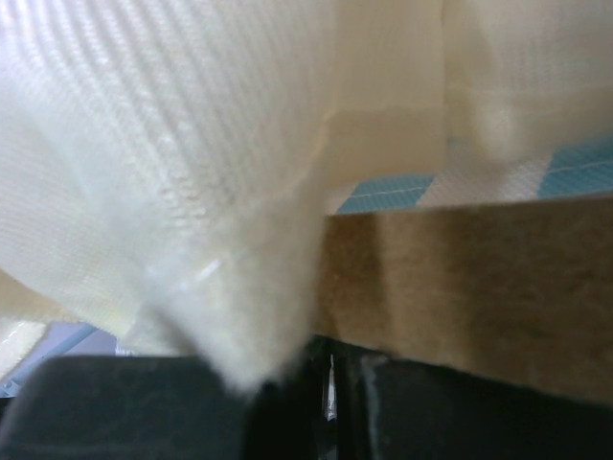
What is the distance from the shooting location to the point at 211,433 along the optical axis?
0.03 metres

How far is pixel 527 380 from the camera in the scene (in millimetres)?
32

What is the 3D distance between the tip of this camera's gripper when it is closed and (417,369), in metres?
0.12

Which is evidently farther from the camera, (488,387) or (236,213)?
(236,213)

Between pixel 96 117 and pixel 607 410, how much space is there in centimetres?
6.4

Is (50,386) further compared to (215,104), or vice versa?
(215,104)

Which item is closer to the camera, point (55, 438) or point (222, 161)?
point (55, 438)

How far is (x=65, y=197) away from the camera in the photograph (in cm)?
6.5

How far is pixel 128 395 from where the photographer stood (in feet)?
0.11

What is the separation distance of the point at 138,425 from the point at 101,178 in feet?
0.13

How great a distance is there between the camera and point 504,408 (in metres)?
0.03

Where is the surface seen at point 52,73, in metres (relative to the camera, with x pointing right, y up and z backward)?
(-0.033, 0.020, -0.056)

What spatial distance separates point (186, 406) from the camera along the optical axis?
1.25 inches

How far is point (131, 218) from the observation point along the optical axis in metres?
0.06

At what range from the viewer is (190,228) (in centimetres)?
5.7

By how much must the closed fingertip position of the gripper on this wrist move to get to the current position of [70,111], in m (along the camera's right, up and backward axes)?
(-0.041, 0.036, 0.092)

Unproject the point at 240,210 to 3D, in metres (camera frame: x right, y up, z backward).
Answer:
(-0.009, 0.003, -0.059)

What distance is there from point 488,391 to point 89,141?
0.186ft

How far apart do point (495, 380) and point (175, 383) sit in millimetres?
25

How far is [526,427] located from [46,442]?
35 millimetres

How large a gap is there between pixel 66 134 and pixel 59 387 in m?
0.04

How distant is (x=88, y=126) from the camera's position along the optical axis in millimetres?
57

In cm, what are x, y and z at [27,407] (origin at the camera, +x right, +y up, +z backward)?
(-2.1, -1.4, -3.3)
